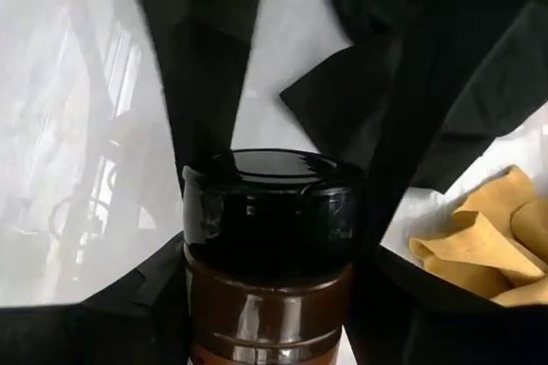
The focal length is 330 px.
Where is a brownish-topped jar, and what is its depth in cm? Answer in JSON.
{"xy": [272, 198], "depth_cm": 6.7}
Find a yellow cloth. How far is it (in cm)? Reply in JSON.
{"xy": [475, 257], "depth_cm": 20.4}
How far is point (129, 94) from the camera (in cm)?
21.0
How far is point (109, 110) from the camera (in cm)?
20.5
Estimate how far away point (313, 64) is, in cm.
25.2
